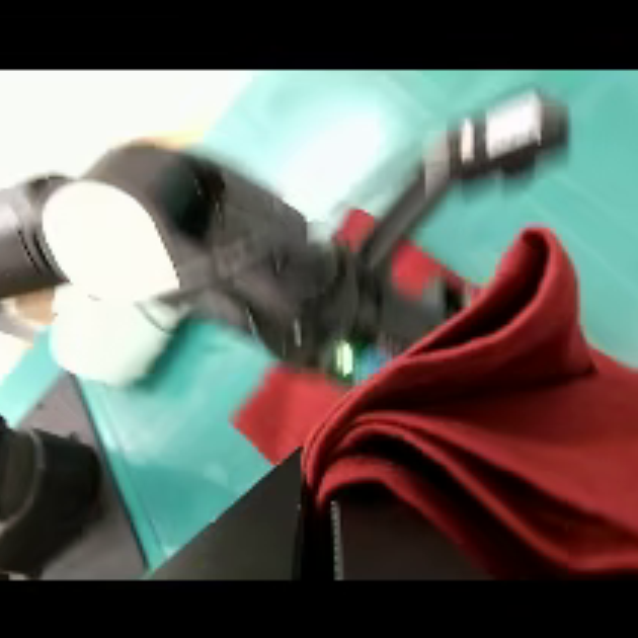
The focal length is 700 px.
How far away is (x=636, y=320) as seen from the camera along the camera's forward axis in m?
0.45

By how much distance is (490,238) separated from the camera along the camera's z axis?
0.53 meters

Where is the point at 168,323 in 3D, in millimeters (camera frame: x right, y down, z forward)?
(-151, 4, 695)

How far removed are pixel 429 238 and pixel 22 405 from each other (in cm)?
54.0

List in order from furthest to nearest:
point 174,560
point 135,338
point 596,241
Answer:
point 135,338, point 596,241, point 174,560

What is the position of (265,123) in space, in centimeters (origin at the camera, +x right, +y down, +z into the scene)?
(-5.6, -20.5, 74.1)

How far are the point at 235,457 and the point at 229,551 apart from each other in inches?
19.82

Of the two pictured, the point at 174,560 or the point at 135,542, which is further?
the point at 135,542

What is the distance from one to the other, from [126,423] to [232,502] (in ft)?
0.58

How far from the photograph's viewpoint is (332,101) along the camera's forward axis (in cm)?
69.3

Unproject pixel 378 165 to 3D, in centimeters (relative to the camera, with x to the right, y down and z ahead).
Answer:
(5.2, -13.5, 62.8)

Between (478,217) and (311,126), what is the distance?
0.756 feet

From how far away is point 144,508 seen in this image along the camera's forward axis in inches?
25.32

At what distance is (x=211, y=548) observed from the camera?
0.11 m

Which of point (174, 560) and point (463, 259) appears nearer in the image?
point (174, 560)

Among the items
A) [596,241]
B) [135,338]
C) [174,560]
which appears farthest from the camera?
[135,338]

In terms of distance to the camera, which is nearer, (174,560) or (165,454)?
(174,560)

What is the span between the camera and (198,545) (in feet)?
0.36

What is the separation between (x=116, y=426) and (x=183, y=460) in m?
0.11

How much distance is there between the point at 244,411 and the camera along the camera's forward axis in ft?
2.00

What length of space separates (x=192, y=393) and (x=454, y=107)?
0.34 metres

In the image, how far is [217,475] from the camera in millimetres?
606

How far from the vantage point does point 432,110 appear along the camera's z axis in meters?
0.61
